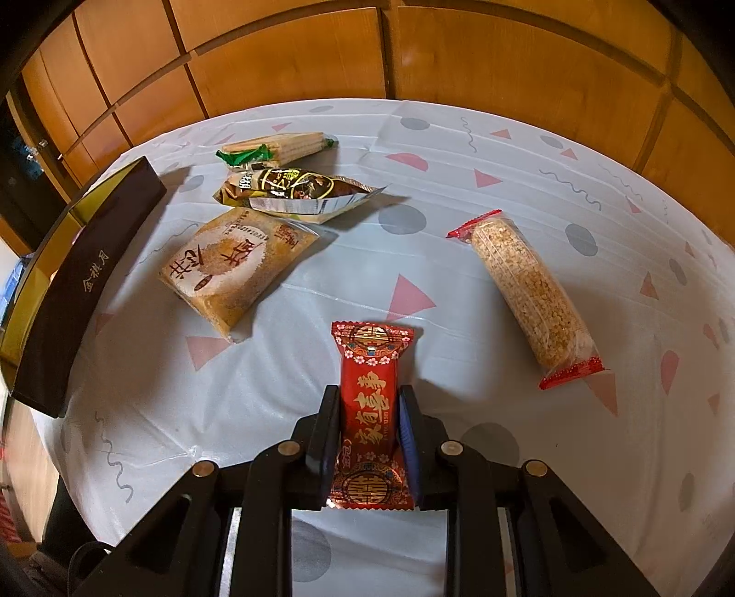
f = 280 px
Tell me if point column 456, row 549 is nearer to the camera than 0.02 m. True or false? false
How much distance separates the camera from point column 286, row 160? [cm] That's 16.9 cm.
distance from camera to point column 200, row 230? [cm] It's 15.1 cm away.
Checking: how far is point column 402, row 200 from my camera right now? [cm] That's 18.2 cm.
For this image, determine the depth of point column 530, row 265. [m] I'd estimate 0.124 m.
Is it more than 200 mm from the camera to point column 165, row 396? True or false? false
